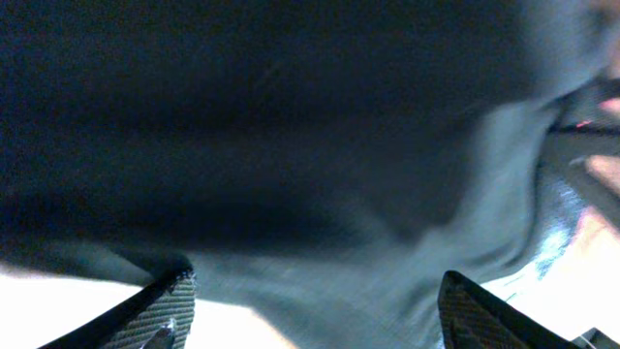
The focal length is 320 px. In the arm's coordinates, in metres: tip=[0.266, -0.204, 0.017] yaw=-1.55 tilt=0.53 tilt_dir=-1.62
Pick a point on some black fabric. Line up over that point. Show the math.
Black fabric: pixel (292, 142)
Spot straight below the gripper: (271, 234)
Offset right in the image: about 0.010 m
Offset up in the image: about 0.036 m
Image right, in the arm's axes = (cos(yaw), sin(yaw)) = (cos(-1.55), sin(-1.55)) = (0.021, -1.000)
Image up, in the arm's axes = (-sin(yaw), cos(yaw)) = (1.000, 0.021)
Move = offset right * image right + offset up * image up = 0.010 * (0.021, -1.000) + 0.036 * (1.000, 0.021) = (0.036, -0.009) m
New position = tip + move = (0.266, -0.204) + (0.036, -0.009) = (0.302, -0.213) m
Length of the move = sqrt(0.036^2 + (-0.009)^2) = 0.037 m
Already lined up (within 0.02 m)? 0.037 >= 0.02, so no
